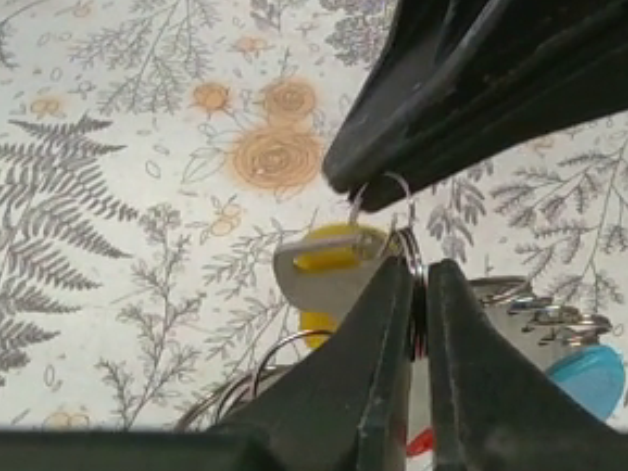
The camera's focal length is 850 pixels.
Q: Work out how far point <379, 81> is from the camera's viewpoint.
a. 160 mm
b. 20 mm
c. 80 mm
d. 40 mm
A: a
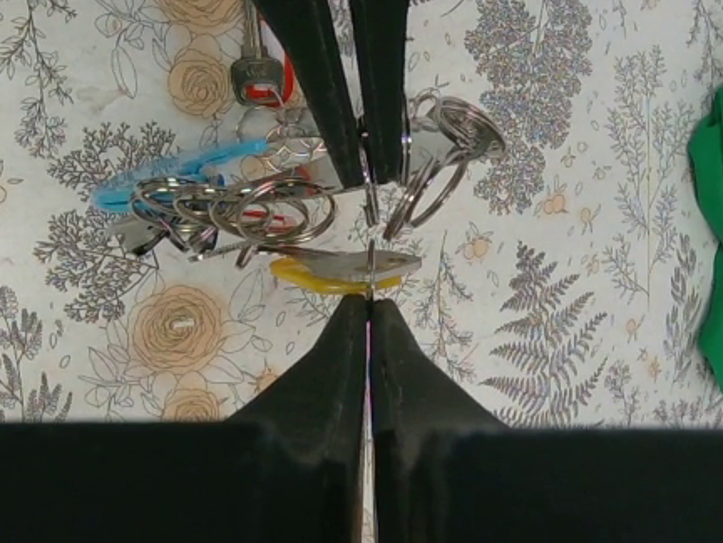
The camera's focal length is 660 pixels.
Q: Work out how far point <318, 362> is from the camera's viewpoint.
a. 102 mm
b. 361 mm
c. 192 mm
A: a
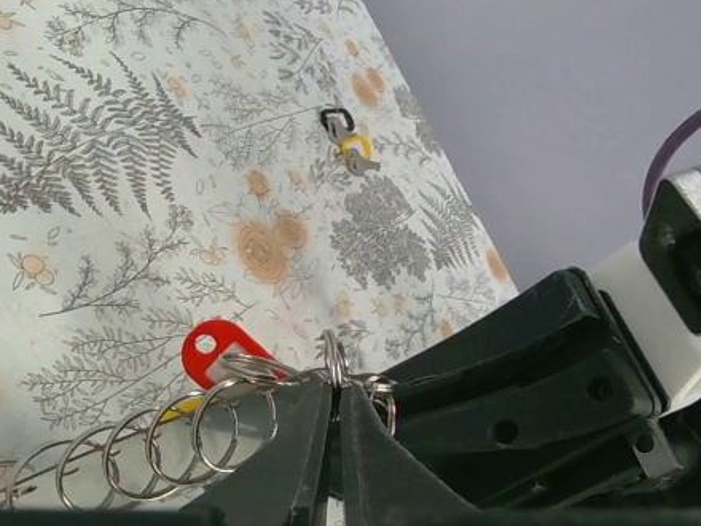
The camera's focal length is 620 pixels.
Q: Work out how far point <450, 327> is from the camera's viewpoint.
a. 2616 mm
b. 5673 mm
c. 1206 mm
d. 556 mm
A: d
